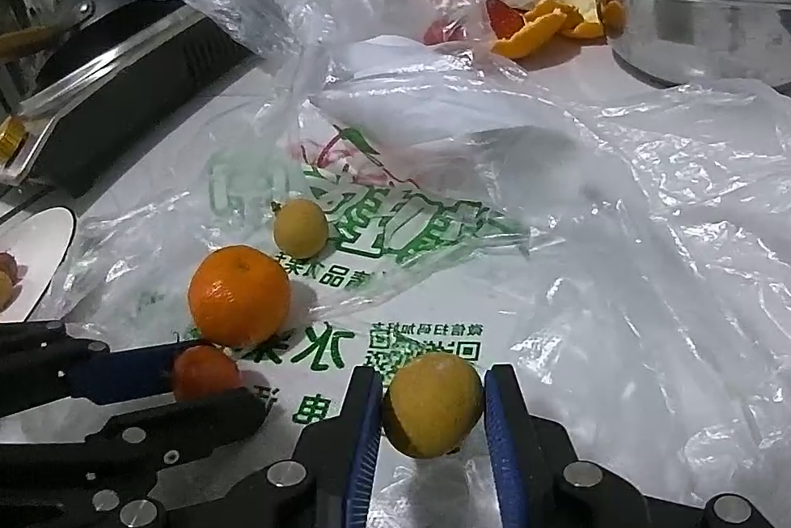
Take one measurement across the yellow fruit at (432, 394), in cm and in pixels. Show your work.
Physical span ≈ 2.6 cm
Edge pixels: (432, 351), (432, 458)
Span in the image = 458 − 351 = 107 px
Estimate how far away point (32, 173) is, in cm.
29.0
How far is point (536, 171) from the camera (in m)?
0.167
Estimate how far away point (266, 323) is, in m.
0.174
